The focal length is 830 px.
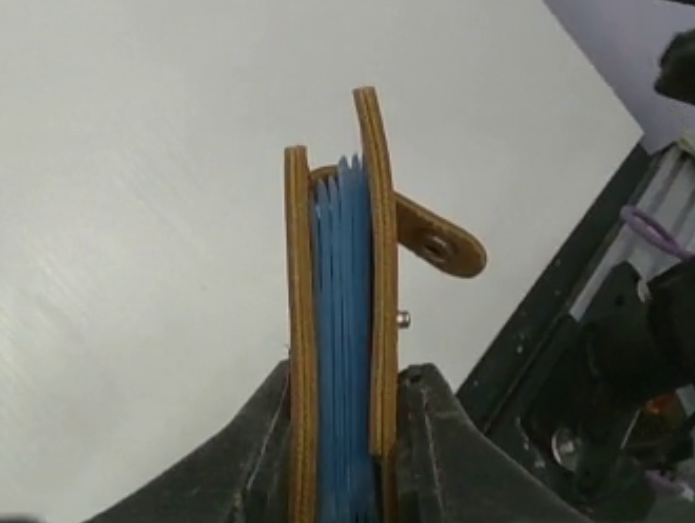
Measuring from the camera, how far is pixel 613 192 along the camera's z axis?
68.7 centimetres

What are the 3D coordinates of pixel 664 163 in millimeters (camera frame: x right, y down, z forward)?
(296, -91, 752)

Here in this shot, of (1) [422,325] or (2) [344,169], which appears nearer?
(2) [344,169]

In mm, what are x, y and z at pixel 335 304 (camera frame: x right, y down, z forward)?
(-2, 6, 118)

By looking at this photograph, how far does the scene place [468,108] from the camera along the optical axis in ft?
2.024

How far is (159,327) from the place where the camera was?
16.01 inches

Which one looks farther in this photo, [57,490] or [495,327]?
[495,327]

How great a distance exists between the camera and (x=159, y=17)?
1.595ft

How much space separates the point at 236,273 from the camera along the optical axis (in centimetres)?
44.5

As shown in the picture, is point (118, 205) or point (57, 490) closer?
point (57, 490)

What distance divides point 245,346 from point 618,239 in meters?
0.360

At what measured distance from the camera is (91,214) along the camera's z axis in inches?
16.22

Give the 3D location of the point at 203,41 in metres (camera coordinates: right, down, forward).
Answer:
(-0.085, -0.130, 0.498)

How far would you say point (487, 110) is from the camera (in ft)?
2.071

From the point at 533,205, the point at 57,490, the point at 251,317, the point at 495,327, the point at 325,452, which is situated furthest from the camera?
the point at 533,205

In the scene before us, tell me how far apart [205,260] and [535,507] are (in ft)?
1.210

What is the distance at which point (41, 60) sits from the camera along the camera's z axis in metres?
0.432

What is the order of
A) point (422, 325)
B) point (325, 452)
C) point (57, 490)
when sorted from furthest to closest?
point (422, 325), point (57, 490), point (325, 452)

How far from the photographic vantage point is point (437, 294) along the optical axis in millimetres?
520

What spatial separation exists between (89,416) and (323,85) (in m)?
0.268

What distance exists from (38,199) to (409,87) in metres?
0.284

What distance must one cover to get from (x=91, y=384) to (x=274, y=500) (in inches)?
12.29

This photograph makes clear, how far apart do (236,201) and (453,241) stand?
30.8 cm
